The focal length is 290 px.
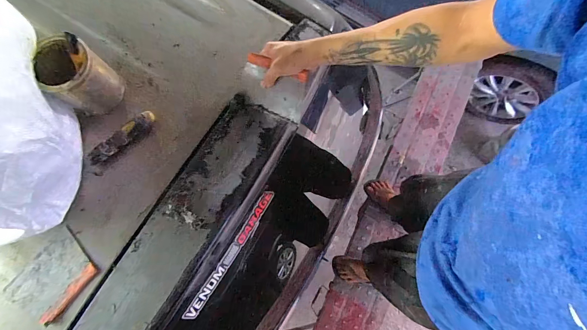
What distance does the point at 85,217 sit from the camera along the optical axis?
1.720 feet

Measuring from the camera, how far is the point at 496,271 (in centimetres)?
32.7

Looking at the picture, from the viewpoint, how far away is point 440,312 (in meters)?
0.481

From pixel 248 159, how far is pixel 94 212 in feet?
0.954

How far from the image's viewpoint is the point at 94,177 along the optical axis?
0.532m

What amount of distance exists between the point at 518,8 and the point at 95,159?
0.648 m

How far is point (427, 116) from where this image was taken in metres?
1.455

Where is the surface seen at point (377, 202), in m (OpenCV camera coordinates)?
(0.388, 0.173, 1.353)

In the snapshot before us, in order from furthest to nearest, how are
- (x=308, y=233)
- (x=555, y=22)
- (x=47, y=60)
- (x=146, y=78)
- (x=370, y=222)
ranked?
(x=370, y=222), (x=308, y=233), (x=146, y=78), (x=47, y=60), (x=555, y=22)

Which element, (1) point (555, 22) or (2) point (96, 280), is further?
(2) point (96, 280)

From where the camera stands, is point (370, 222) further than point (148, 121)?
Yes

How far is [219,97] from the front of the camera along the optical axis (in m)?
0.592

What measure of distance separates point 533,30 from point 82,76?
60.2 cm

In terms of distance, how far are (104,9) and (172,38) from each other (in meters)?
0.161

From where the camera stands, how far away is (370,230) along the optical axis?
4.398ft

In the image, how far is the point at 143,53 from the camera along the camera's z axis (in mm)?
597

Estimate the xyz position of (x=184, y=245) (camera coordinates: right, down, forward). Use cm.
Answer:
(-19.4, 14.4, 52.2)

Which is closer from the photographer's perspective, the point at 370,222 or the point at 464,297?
the point at 464,297

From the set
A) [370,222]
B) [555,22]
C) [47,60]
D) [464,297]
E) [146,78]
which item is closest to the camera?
[555,22]

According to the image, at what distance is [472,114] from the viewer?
7.804ft

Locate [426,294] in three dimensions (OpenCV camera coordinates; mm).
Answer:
(231, 226, 510)

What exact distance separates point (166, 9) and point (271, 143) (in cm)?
37.5

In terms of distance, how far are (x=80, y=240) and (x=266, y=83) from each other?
436 mm
